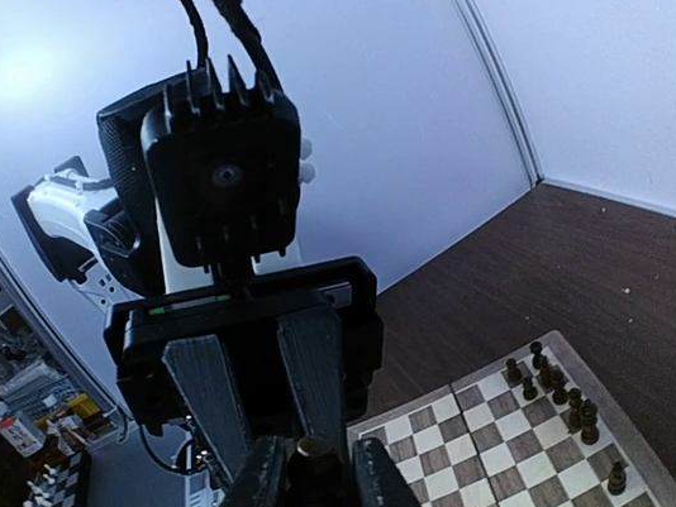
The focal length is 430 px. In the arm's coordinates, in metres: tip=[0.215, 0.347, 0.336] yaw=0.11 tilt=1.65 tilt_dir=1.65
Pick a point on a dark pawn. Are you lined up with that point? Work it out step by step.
Dark pawn: pixel (529, 391)
Where the gripper would land if it went straight down: (319, 459)
Error right in the picture: about 0.099 m
Error up in the picture: about 0.242 m
Picture right, in the arm's axes = (cos(yaw), sin(yaw)) = (cos(0.11), sin(0.11)) = (0.994, 0.110)
Picture up, in the arm's axes = (-sin(yaw), cos(yaw)) = (-0.110, 0.994)
Move = error right * picture right + error up * picture up = 0.099 * (0.994, 0.110) + 0.242 * (-0.110, 0.994) = (0.072, 0.251) m
Target = tip + move = (0.215, 0.347) + (0.072, 0.251) = (0.287, 0.598) m
Length of the move = sqrt(0.072^2 + 0.251^2) = 0.261 m
Lined up (within 0.02 m)? 0.261 >= 0.02, so no
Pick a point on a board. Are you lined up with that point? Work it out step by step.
Board: pixel (493, 463)
Where the gripper would land if it went straight down: (319, 459)
Error right in the picture: about 0.035 m
Error up in the picture: about 0.185 m
Picture right, in the arm's axes = (cos(yaw), sin(yaw)) = (cos(0.11), sin(0.11)) = (0.994, 0.110)
Picture up, in the arm's axes = (-sin(yaw), cos(yaw)) = (-0.110, 0.994)
Move = error right * picture right + error up * picture up = 0.035 * (0.994, 0.110) + 0.185 * (-0.110, 0.994) = (0.014, 0.188) m
Target = tip + move = (0.215, 0.347) + (0.014, 0.188) = (0.229, 0.535) m
Length of the move = sqrt(0.014^2 + 0.188^2) = 0.189 m
Lined up (within 0.02 m)? 0.189 >= 0.02, so no
